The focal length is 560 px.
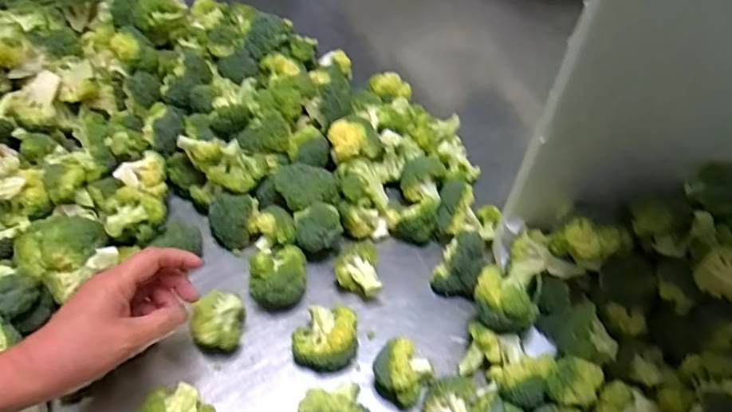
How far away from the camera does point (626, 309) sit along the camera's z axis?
0.467 m

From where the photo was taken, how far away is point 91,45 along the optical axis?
0.709m

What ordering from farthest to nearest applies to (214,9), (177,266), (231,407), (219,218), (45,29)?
(214,9) > (45,29) > (219,218) > (231,407) > (177,266)

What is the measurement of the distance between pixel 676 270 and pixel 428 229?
225 millimetres

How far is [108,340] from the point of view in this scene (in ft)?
1.258

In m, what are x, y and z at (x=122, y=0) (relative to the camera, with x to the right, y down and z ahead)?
(-0.309, -0.260, 0.711)

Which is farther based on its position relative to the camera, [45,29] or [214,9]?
[214,9]

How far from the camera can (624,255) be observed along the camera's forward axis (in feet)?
1.517

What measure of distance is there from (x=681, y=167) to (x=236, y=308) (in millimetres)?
411

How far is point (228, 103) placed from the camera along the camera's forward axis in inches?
23.26

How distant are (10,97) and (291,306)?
1.262 feet

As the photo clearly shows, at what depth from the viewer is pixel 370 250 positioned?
54.6 centimetres

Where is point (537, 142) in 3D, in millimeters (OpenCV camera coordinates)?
(139, -51, 453)

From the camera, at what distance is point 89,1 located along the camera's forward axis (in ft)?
2.410

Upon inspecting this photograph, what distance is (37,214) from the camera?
0.546 metres

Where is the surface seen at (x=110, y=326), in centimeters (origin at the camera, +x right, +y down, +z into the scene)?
(-17.6, 8.3, 38.6)

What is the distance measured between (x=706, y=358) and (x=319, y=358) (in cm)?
30.5

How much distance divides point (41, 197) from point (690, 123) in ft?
1.964

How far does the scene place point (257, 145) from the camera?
58.7 centimetres

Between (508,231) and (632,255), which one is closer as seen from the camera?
(632,255)

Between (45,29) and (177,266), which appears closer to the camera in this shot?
(177,266)

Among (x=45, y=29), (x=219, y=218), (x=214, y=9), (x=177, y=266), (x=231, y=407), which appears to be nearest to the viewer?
(x=177, y=266)

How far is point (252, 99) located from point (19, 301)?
0.285 metres
